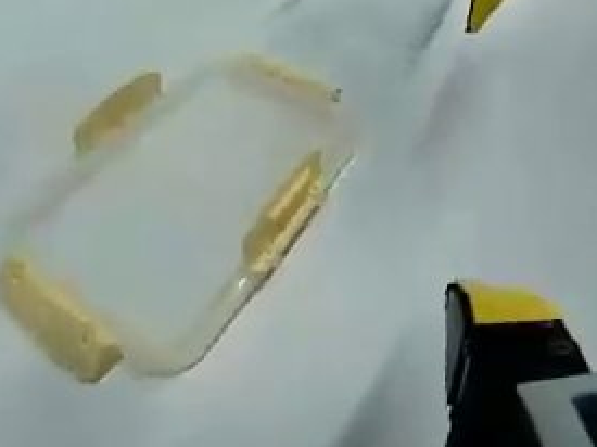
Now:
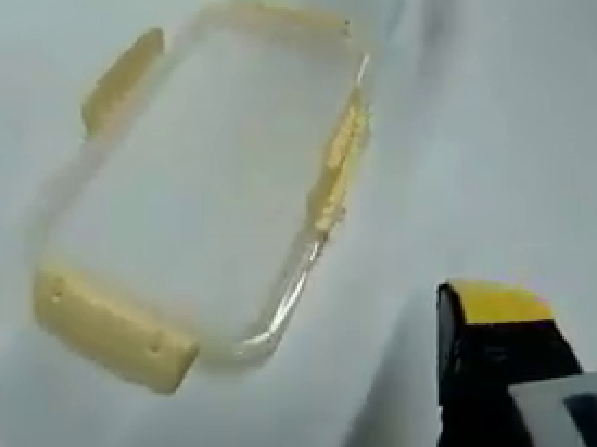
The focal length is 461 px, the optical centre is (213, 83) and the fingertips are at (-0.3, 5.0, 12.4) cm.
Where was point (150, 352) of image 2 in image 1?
[81, 343]
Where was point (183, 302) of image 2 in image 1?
[123, 309]
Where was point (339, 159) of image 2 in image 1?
[285, 211]
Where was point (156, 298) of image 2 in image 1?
[102, 301]
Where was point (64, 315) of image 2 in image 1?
[18, 296]
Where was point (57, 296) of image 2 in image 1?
[16, 279]
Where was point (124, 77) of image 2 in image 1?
[120, 109]
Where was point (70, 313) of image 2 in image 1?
[23, 295]
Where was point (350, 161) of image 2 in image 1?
[302, 214]
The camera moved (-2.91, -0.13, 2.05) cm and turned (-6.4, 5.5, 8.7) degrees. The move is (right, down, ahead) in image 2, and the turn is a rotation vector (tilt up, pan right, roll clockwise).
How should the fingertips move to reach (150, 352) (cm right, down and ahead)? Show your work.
In image 1: (81, 343)
Lens distortion: too large to triangulate
Depth by eye ≈ 13.1 cm
Right of the camera ≈ -2.0 cm
Down from the camera ≈ 8.8 cm
From the fingertips = (right, down, depth) - fingertips = (-2.0, 8.8, 13.1) - (-0.3, 5.0, 12.4) = (-1.7, 3.8, 0.7) cm
Between the fingers? no
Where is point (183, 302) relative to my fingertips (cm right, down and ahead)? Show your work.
In image 1: (123, 309)
Lens distortion: large, but it has little effect on this depth
Without the rotation = (123, 309) rotated by (6.4, -5.5, -8.7) degrees = (113, 266)
Shift in x = 113 - 183 = -70 px
Pixels from centre = 113 - 213 = -100 px
Depth = (focal length × move right - pixels from centre × move ahead) / shift = (461 × (-2.91) - (-100) × 2.05) / (-70) = (-1341.51 - (-205)) / (-70) = -1136.51 / (-70) = 16.2 cm
Right of the camera ≈ -1.2 cm
Down from the camera ≈ 8.3 cm
From the fingertips = (right, down, depth) - fingertips = (-1.2, 8.3, 16.2) - (-0.3, 5.0, 12.4) = (-0.9, 3.3, 3.8) cm
Between the fingers? no
